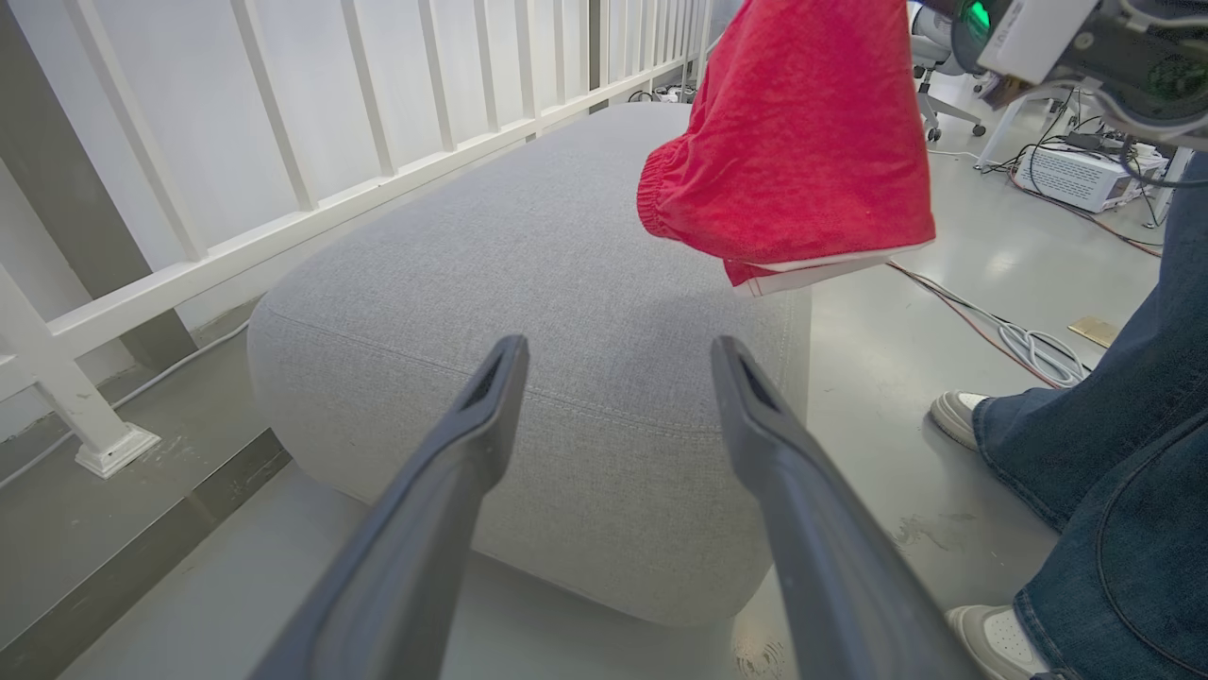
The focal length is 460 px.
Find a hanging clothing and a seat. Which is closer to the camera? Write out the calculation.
Hanging clothing: pixel (802, 151), depth ≈ 21.1 cm
Seat: pixel (529, 282), depth ≈ 42.2 cm
Compare the depths: 21.1 < 42.2
Closer: hanging clothing
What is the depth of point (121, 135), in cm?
64.5
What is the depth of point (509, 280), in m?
0.425
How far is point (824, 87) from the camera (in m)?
0.203
